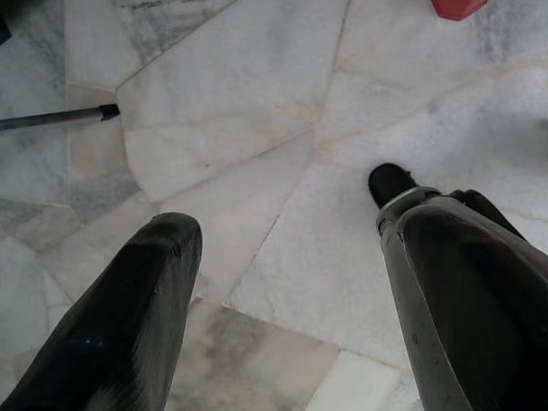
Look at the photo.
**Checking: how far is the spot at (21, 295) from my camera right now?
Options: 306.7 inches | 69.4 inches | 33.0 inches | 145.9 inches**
33.0 inches

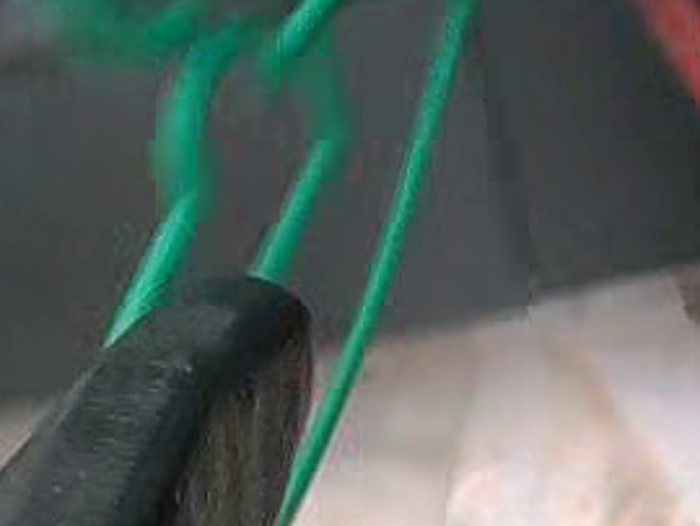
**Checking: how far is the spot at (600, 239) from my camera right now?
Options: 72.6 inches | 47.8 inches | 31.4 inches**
31.4 inches

